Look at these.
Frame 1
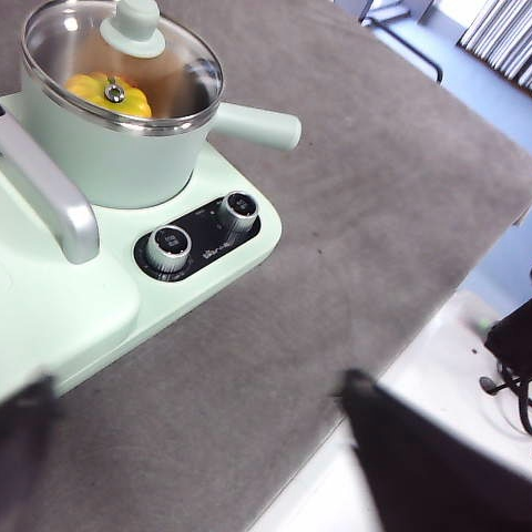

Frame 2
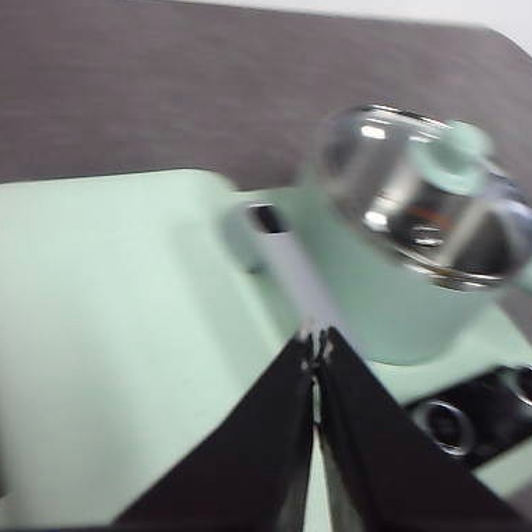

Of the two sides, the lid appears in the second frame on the right.
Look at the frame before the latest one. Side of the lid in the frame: left.
